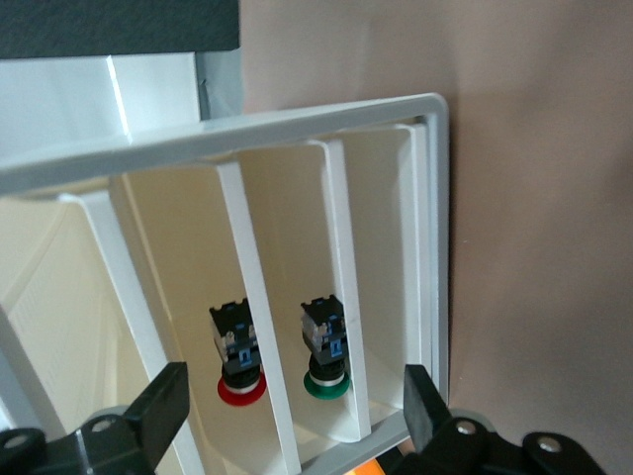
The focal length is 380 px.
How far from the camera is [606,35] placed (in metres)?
0.177

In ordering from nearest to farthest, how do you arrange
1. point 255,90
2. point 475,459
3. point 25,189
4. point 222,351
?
point 475,459 < point 25,189 < point 222,351 < point 255,90

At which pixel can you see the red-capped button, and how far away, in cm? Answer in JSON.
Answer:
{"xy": [239, 380], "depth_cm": 28.3}

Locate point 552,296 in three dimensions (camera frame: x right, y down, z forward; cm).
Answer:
(14.2, 3.3, 23.2)

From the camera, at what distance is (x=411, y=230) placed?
0.974 ft

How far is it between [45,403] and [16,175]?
0.411 feet

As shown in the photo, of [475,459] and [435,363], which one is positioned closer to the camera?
[475,459]

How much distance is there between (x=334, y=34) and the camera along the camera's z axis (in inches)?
14.60

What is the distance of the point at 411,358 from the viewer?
342 mm

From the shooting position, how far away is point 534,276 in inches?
9.46

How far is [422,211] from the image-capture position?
11.13 inches

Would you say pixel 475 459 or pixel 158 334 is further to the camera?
pixel 158 334

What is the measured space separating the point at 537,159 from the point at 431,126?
2.80 inches

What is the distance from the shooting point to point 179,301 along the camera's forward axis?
0.542 metres

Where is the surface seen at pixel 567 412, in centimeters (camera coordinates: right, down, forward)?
(15.8, 10.9, 24.2)

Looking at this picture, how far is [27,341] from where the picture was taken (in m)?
0.220

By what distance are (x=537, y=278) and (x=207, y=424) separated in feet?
0.963

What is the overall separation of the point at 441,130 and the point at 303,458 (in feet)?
0.895

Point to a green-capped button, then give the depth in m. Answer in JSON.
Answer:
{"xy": [326, 376], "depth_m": 0.301}
